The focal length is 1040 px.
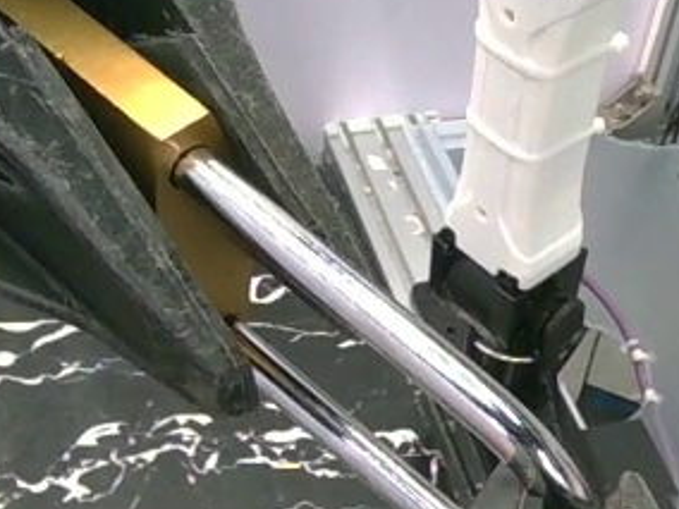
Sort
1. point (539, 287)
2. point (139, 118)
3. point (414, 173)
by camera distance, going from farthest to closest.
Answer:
point (414, 173), point (539, 287), point (139, 118)

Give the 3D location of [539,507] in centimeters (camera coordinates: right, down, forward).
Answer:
(2.3, 3.0, 11.8)

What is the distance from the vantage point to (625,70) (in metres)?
0.925

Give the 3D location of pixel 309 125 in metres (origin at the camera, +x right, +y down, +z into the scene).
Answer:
(-0.019, -0.104, 0.882)

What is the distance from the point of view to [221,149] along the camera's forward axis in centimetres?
14.7

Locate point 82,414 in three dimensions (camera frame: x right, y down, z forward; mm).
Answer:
(-152, 99, 675)

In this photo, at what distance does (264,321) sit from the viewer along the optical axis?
73.4 cm

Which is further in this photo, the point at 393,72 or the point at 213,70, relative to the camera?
the point at 393,72

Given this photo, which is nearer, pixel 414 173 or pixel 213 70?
pixel 213 70

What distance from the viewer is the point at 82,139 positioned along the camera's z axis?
0.139 m

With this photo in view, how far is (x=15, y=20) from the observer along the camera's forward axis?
6.08 inches

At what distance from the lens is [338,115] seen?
2.894 ft

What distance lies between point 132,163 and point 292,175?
2.1 centimetres

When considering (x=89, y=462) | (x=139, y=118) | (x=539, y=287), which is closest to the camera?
(x=139, y=118)

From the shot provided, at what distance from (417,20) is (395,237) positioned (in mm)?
174

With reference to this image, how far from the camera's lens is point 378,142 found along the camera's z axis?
875mm

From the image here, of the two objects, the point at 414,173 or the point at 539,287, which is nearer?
the point at 539,287

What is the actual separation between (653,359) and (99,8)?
622mm

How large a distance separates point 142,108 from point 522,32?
1.139 ft

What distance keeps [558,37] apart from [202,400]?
348mm

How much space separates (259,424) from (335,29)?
12.73 inches

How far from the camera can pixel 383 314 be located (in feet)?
0.438

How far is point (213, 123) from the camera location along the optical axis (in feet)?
0.472
